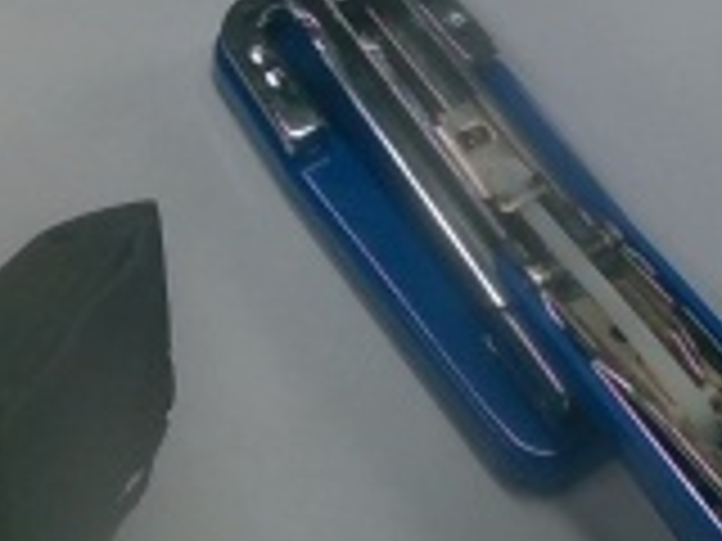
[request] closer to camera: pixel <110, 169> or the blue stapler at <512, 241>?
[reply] the blue stapler at <512, 241>
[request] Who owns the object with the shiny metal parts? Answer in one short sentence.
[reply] The photo can't tell me who owns it.
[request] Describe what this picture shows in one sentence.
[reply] A blue and silver stapler lies opened up on a pale surface, with a dark, pointed, leaf-like shape at the left edge.
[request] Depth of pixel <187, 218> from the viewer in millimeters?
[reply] 215 mm
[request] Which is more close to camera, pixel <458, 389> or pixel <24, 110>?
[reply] pixel <458, 389>
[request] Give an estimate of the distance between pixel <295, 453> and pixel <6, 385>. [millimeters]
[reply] 118 mm
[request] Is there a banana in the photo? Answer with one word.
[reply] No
